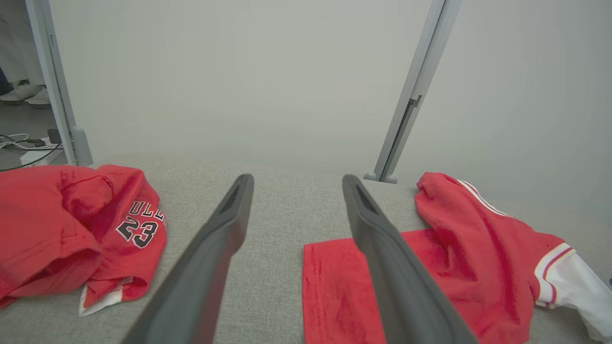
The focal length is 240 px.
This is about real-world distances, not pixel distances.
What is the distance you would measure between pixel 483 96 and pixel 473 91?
3.6cm

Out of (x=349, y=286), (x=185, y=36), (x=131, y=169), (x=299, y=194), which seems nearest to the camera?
(x=349, y=286)

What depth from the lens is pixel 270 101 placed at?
0.666 metres

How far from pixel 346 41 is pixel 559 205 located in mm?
954

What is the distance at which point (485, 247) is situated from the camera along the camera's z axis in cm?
26.8

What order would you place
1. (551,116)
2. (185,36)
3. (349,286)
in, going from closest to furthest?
(349,286)
(185,36)
(551,116)

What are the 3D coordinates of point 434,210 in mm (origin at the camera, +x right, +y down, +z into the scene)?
(193, 68, 348)

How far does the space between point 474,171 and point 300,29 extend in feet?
2.266

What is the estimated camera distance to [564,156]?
2.361ft

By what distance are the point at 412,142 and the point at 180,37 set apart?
28.07 inches

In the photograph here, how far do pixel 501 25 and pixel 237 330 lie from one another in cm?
82.3

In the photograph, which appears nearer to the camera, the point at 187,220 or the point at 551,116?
the point at 187,220

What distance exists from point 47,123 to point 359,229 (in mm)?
1674

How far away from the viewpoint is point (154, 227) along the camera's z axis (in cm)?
24.2

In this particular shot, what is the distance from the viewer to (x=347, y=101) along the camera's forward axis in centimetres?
66.4

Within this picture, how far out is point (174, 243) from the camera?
24.9cm

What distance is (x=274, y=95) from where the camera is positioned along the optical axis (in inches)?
25.90

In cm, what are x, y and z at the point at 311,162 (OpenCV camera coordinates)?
(1.9, -1.0, 75.3)

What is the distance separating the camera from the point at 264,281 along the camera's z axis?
8.94 inches

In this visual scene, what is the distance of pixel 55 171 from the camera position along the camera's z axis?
196 mm

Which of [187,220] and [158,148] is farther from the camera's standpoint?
[158,148]

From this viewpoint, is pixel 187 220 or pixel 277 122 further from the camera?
pixel 277 122

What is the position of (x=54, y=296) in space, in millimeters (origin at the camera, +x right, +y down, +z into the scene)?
(-210, 110, 182)
